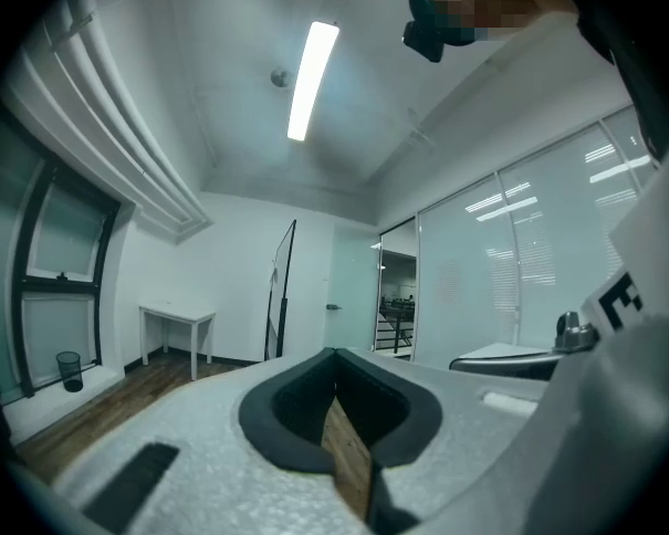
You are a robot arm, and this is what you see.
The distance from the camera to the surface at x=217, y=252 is 84.8 inches.
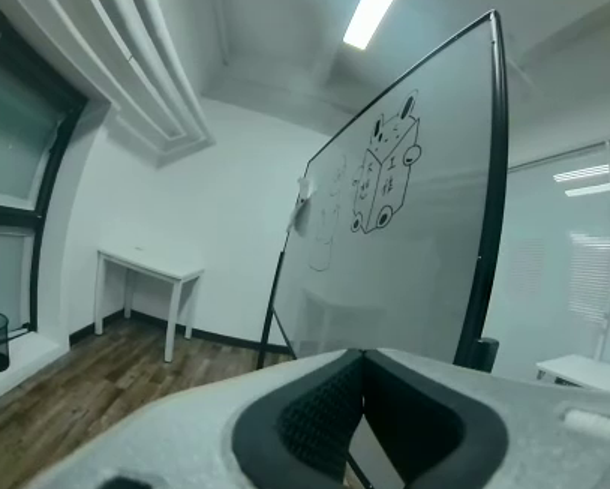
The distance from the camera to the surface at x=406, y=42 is 67.5 inches.
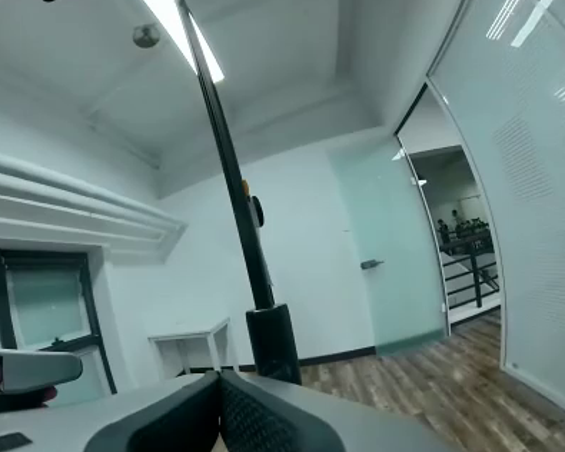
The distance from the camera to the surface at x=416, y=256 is 91.5 inches.
